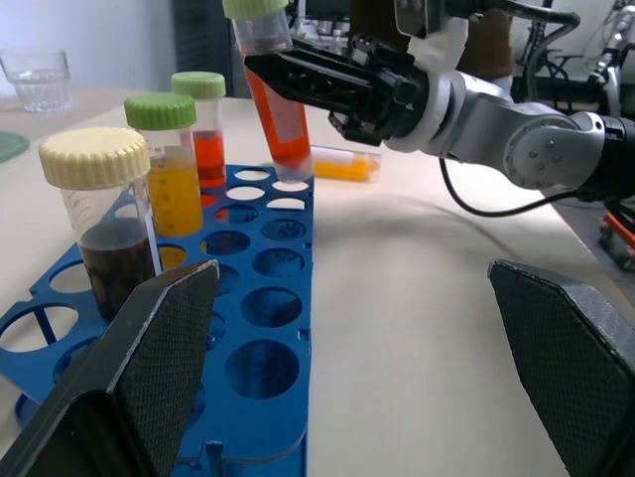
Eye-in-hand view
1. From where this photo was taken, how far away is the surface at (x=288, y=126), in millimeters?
248 millimeters
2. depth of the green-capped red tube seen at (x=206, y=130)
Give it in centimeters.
27.5 centimeters
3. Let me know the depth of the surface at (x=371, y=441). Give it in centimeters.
17.6 centimeters
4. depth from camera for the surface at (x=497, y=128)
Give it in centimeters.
27.8 centimeters
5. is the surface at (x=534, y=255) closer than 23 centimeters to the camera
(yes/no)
no
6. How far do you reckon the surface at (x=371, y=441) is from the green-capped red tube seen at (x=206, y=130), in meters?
0.221 meters
